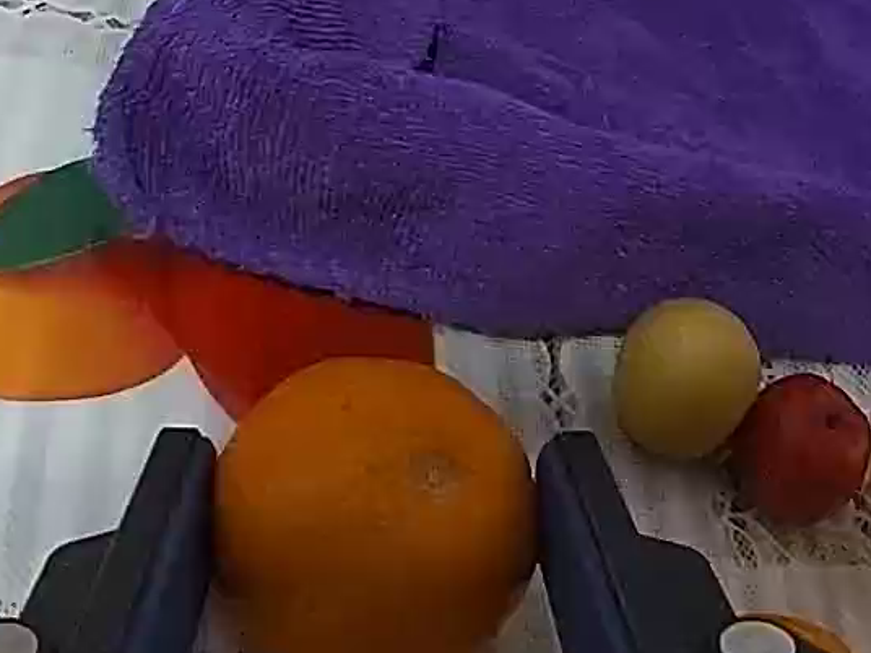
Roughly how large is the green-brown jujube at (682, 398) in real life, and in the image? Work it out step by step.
True size ≈ 2.6 cm
Opposite edges: (672, 462), (699, 300)
Size in pixels = √((699 - 672)² + (462 - 300)²) = 164 px
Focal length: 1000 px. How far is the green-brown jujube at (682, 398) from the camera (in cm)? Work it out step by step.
Distance from the camera = focal length · true size / size in pixels = 1000 · 2.6 / 164 = 15.9 cm
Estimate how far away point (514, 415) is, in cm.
15.2
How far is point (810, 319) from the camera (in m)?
0.164
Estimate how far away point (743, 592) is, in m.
0.141
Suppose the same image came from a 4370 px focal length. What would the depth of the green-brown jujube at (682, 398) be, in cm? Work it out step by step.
Distance from the camera = focal length · true size / size in pixels = 4370 · 2.6 / 164 = 69.3 cm
